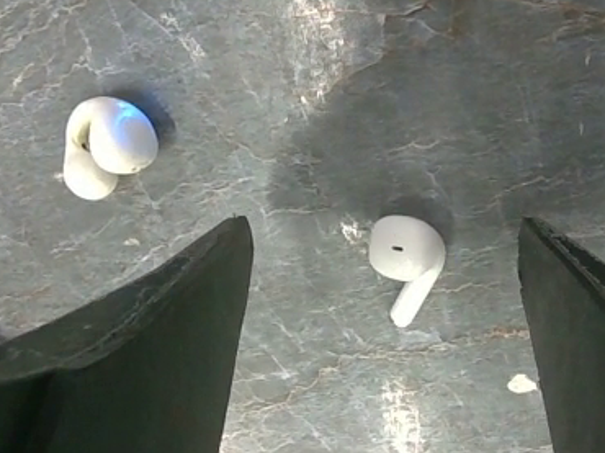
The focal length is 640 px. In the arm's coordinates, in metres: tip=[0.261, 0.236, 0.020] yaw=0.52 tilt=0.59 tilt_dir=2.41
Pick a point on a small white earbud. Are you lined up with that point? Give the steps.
Small white earbud: at (110, 138)
Going straight down, the gripper lands at: (385, 231)
Gap right in the picture ≈ -0.065 m
Gap up in the picture ≈ 0.021 m
Picture right, in the arm's axes = (cos(yaw), sin(yaw)) = (cos(0.52), sin(0.52)) = (0.868, 0.497)
Picture up, in the arm's axes = (-sin(yaw), cos(yaw)) = (-0.497, 0.868)
Move = gap right × picture right + gap up × picture up = -0.065 × (0.868, 0.497) + 0.021 × (-0.497, 0.868) = (-0.067, -0.014) m
Target = tip + move = (0.261, 0.236) + (-0.067, -0.014) = (0.194, 0.222) m
Distance to move = √((-0.067)² + (-0.014)²) = 0.068 m
Lined up (within 0.02 m)? 0.068 ≥ 0.02, so no
